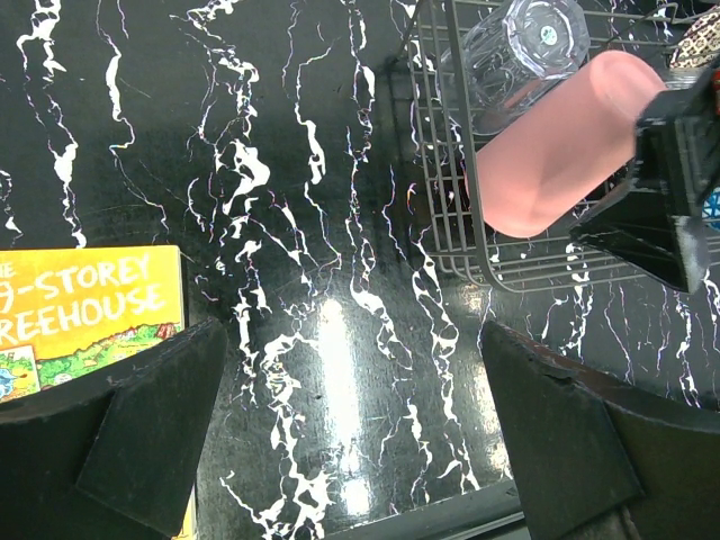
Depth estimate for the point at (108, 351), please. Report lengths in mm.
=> 279 mm
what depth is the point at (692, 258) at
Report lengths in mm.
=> 207 mm
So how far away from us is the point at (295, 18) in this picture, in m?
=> 0.360 m
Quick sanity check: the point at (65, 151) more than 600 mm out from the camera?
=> No
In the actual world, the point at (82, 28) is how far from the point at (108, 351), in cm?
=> 23.1 cm
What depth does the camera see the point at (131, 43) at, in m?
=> 0.320 m
